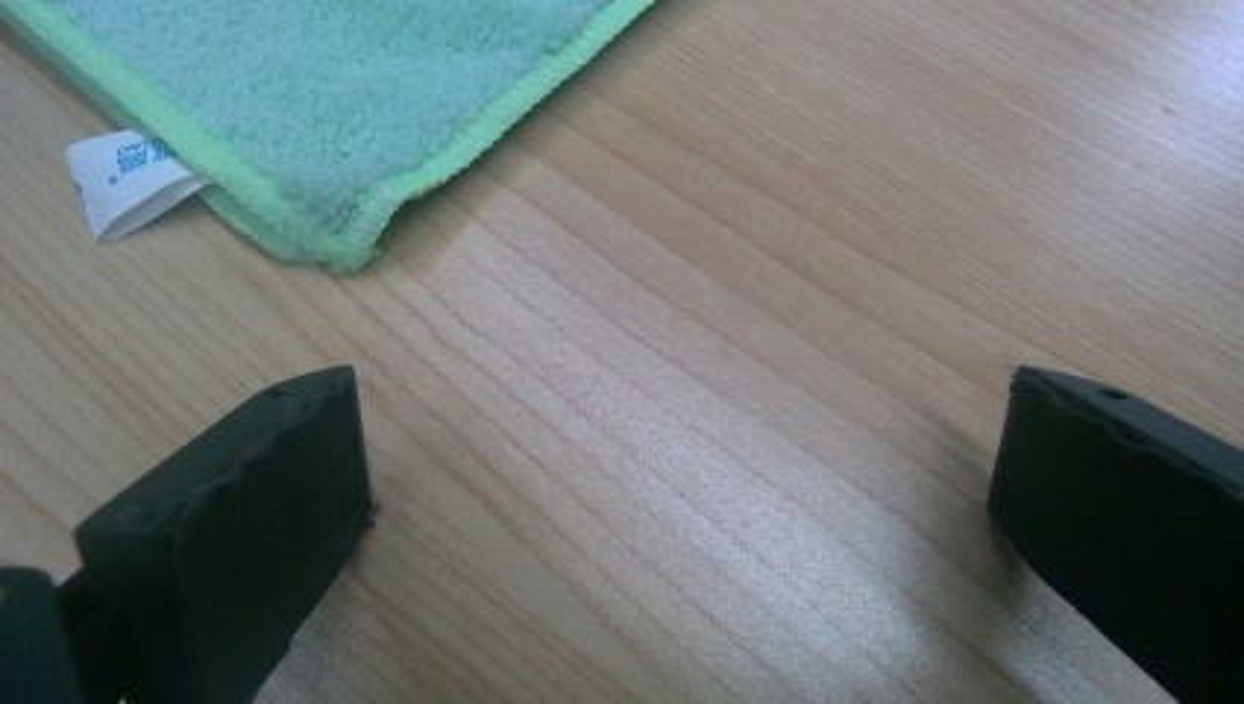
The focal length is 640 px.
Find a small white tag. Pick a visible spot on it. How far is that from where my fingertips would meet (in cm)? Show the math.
Where the fingertips would meet: at (670, 400), depth ≈ 11.2 cm
Small white tag: at (130, 177), depth ≈ 11.7 cm
Ahead = object depth - fingertip depth = 11.7 - 11.2 = 0.5 cm
Right of the fingertips ≈ -10.0 cm
Down from the fingertips ≈ -4.1 cm
Straight-line distance = √(ahead² + right² + down²) = √(0.5² + (-10.0)² + (-4.1)²) = 10.8 cm
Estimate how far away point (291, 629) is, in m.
0.07
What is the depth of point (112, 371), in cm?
10.6
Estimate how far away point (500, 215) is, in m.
0.12
